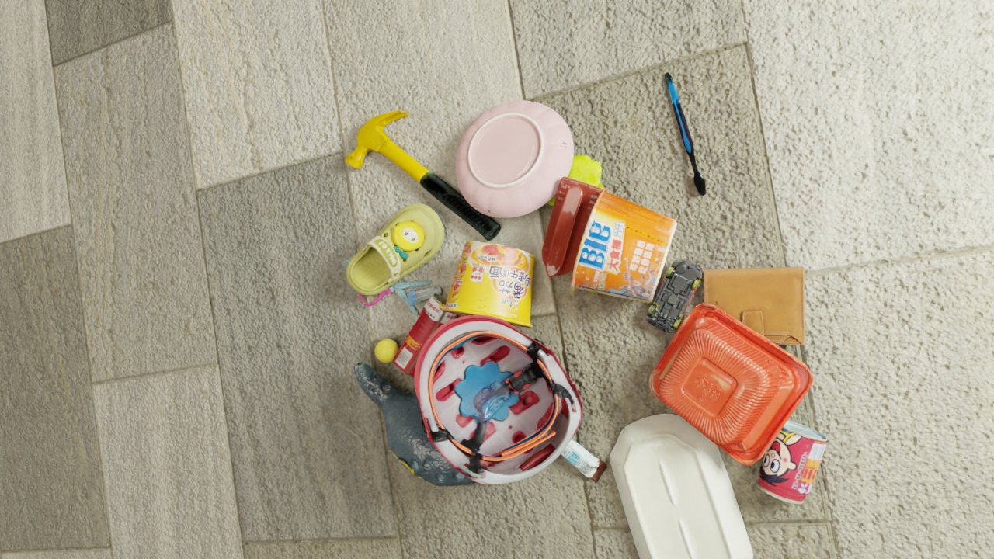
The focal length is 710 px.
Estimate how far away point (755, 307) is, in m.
0.963
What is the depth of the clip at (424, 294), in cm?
116.3
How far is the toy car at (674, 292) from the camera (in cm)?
101.6
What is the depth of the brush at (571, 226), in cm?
104.0
